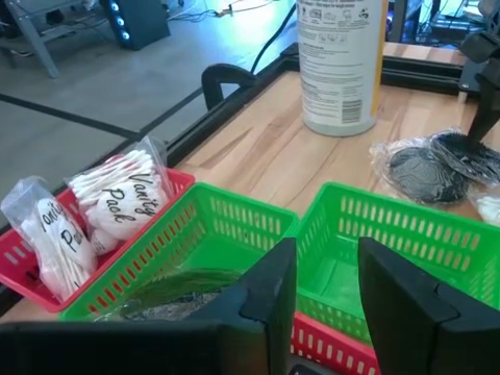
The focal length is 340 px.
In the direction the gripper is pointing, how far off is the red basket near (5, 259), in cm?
14.8
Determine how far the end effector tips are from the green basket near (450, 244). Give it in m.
0.207
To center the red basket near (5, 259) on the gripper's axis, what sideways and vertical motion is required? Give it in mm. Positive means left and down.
(261, 96)
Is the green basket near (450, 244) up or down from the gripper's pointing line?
down
